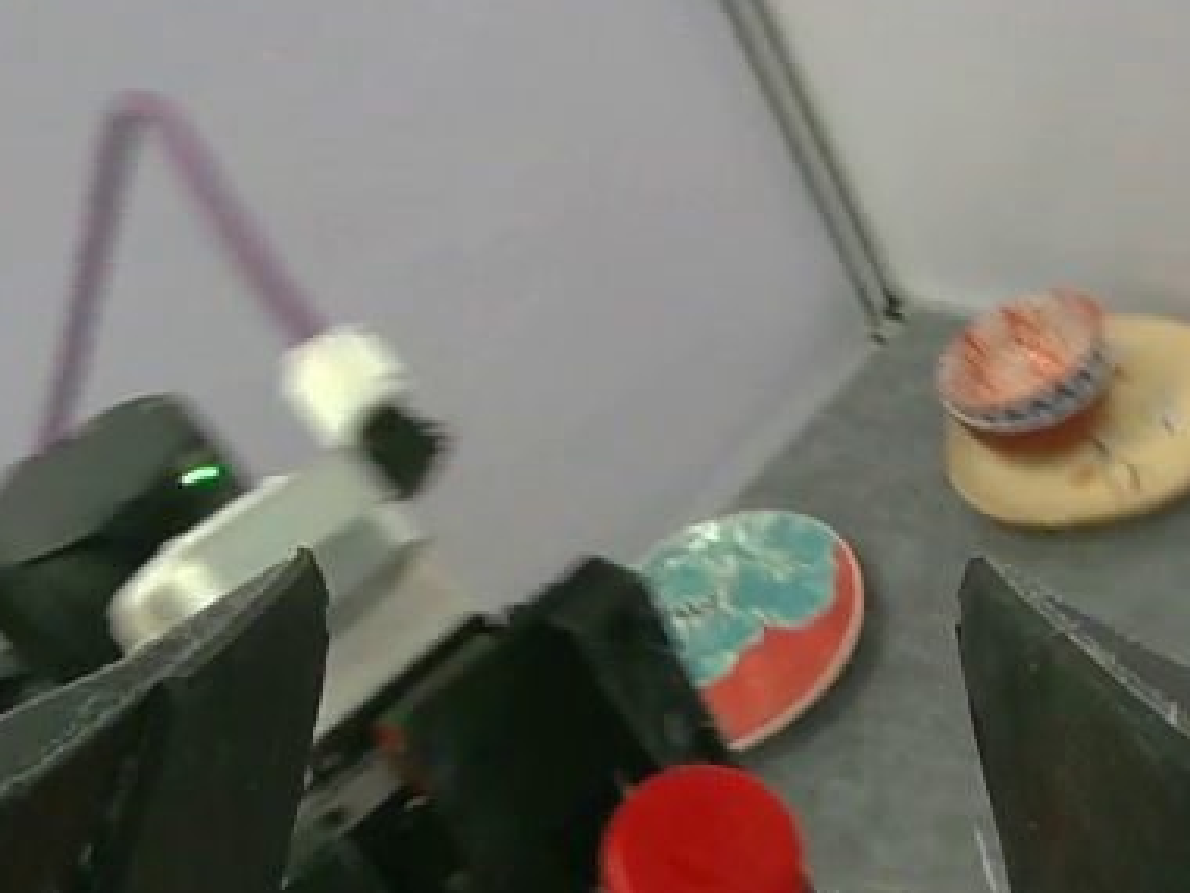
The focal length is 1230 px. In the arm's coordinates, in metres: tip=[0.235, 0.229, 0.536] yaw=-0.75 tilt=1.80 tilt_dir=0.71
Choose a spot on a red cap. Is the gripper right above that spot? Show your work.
Red cap: pixel (703, 850)
Spot straight below the gripper: below the picture
Error right in the picture ~ -0.021 m
Error up in the picture ~ 0.009 m
Picture right, in the arm's axes = (cos(yaw), sin(yaw)) = (cos(-0.75), sin(-0.75)) = (0.732, -0.682)
Picture up, in the arm's axes = (-sin(yaw), cos(yaw)) = (0.682, 0.732)
Move = error right * picture right + error up * picture up = -0.021 * (0.732, -0.682) + 0.009 * (0.682, 0.732) = (-0.009, 0.021) m
Target = tip + move = (0.235, 0.229) + (-0.009, 0.021) = (0.226, 0.250) m
Length of the move = sqrt((-0.009)**2 + 0.021**2) = 0.023 m
Lined up (within 0.02 m)? 0.023 >= 0.02, so no
